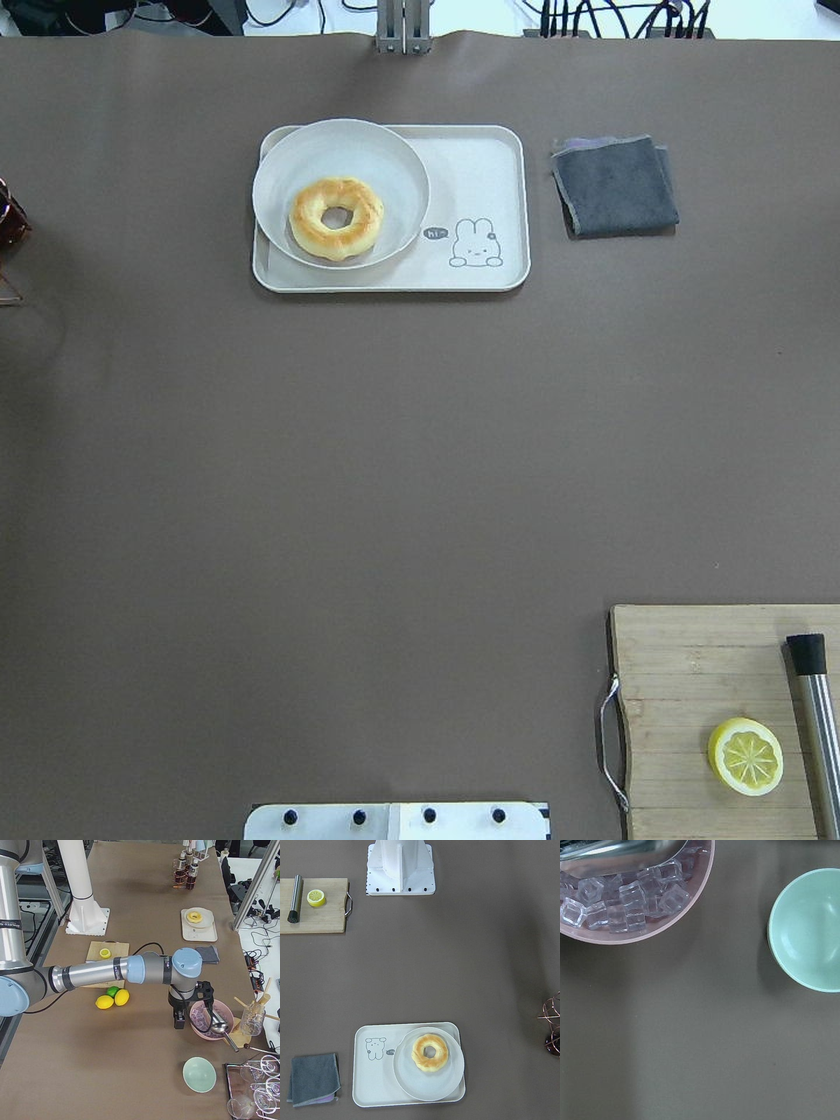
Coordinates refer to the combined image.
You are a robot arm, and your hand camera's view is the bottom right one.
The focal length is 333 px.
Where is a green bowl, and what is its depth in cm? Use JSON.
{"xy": [830, 928], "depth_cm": 40.6}
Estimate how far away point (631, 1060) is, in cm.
40.2
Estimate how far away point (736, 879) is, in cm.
41.5
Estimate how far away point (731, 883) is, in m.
0.414
